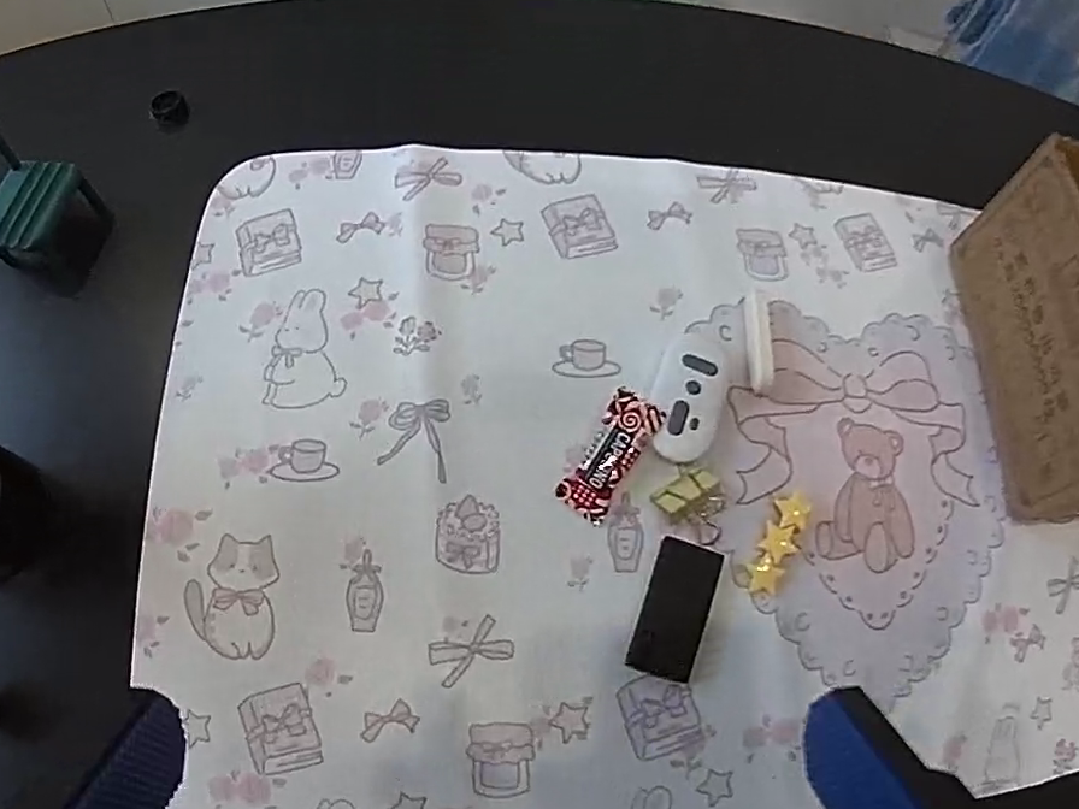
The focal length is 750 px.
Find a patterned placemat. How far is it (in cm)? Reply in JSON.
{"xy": [357, 402], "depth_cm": 38.0}
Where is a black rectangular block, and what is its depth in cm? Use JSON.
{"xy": [673, 608], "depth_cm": 34.7}
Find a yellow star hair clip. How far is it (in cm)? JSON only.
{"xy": [774, 543], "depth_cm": 35.8}
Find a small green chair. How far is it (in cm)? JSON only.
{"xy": [28, 204], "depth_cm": 37.2}
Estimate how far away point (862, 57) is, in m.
0.474
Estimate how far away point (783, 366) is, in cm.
39.3
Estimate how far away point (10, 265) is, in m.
0.402
